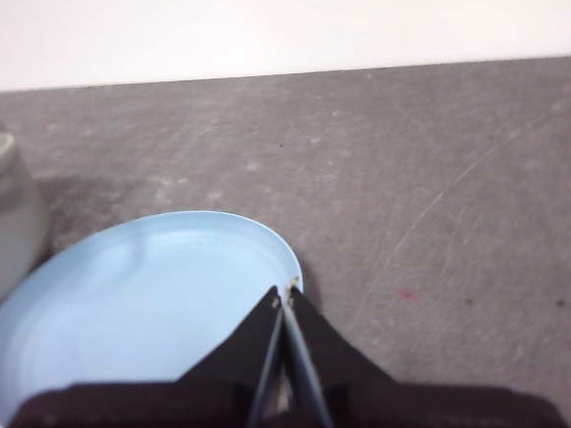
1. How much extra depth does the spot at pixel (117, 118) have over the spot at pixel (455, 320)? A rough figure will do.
39 centimetres.
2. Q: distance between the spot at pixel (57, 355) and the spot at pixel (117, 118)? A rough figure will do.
46 centimetres.
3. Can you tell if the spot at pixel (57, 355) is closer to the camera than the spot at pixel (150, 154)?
Yes.
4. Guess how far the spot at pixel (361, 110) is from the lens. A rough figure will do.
57 centimetres.
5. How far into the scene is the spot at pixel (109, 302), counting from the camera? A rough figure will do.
32 centimetres.
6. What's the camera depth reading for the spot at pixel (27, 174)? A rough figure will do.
34 centimetres.
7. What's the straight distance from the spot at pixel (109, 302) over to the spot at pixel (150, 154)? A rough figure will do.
26 centimetres.
